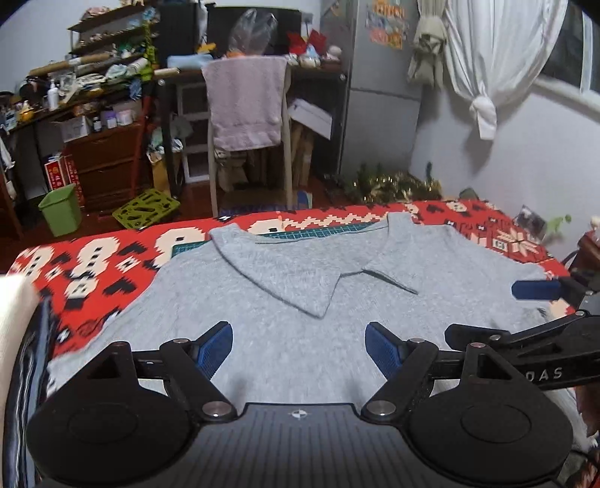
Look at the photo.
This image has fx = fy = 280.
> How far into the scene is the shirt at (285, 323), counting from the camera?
9.8 inches
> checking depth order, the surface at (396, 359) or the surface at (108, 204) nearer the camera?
the surface at (396, 359)
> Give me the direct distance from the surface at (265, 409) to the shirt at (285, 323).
7.4 inches
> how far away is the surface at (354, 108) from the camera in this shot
52.6 inches
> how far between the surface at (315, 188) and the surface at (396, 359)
62.6 inches
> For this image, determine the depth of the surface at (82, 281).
10.6 inches
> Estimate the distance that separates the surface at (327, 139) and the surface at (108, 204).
53.3 inches
